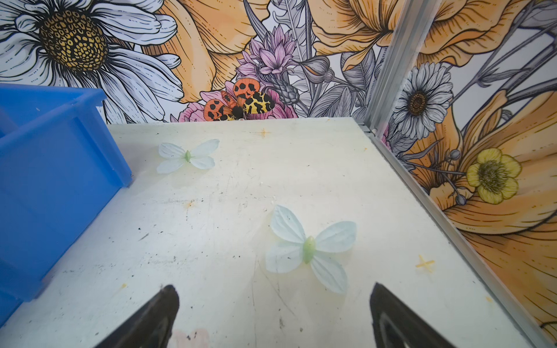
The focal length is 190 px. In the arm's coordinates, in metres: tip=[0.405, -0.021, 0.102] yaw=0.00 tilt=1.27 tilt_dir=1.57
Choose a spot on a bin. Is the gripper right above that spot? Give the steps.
Bin: at (54, 168)
Going straight down, the gripper lands at: (270, 337)
Error right in the image ≈ -0.211 m
Error up in the image ≈ 0.114 m
Image right, in the arm's axes = (cos(yaw), sin(yaw)) = (cos(0.00), sin(0.00)) = (1.000, 0.000)
Image up, in the arm's axes = (-sin(yaw), cos(yaw)) = (0.000, 1.000)
Move = error right × image right + error up × image up = -0.211 × (1.000, 0.000) + 0.114 × (0.000, 1.000) = (-0.211, 0.114) m
New position = tip + move = (0.405, -0.021) + (-0.211, 0.114) = (0.194, 0.093) m
Length of the move = √((-0.211)² + 0.114²) = 0.240 m
Lined up (within 0.02 m)? 0.240 ≥ 0.02, so no
